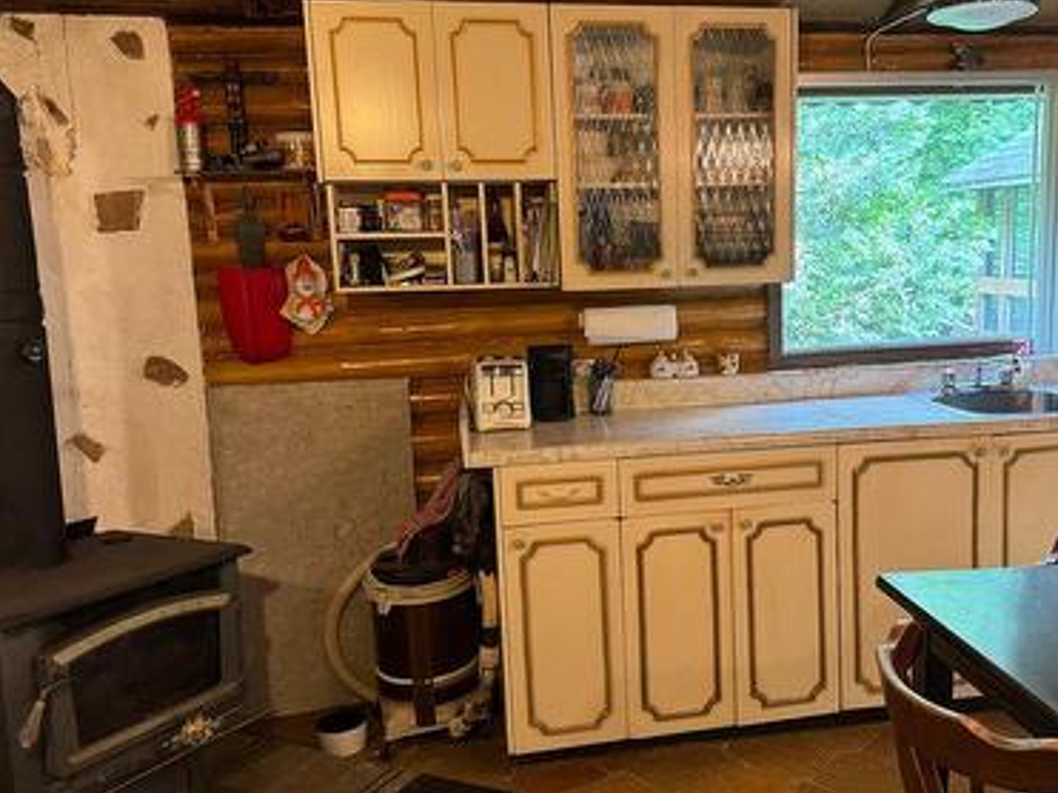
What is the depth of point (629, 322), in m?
3.307
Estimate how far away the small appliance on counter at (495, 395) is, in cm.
305.7
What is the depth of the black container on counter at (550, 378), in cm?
320.3
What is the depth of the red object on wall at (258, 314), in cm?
311.9
